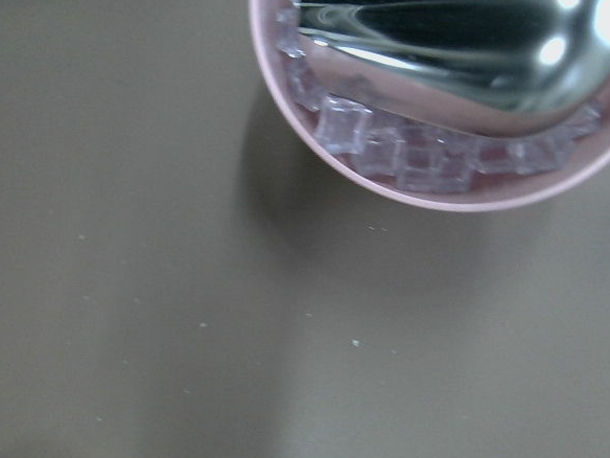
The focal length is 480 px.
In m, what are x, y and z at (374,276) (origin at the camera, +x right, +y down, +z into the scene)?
(0.046, 0.032, 0.319)

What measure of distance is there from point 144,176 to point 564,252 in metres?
0.284

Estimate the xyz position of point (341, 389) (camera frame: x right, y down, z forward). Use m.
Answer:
(0.024, 0.106, 0.318)

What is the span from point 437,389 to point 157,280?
19.9 centimetres

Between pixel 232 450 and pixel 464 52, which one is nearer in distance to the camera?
pixel 464 52

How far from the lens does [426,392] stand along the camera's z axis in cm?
31.6

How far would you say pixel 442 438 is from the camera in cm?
31.5

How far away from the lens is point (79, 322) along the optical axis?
0.324 metres

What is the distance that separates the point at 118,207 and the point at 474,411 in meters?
0.273

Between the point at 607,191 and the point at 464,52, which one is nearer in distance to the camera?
the point at 464,52

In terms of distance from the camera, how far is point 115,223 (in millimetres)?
325

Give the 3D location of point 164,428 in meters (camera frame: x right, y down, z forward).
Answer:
(-0.093, 0.132, 0.320)

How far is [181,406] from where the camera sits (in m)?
0.320

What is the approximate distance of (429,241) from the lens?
31.9 cm

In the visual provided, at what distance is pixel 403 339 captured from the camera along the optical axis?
31.8 centimetres

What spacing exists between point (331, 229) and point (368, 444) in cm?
14.5

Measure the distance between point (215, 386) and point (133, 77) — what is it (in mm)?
214

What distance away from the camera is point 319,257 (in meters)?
0.320

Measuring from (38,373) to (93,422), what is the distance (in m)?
0.050

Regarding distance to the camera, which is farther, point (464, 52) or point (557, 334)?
point (557, 334)

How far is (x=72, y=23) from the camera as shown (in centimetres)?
33.0
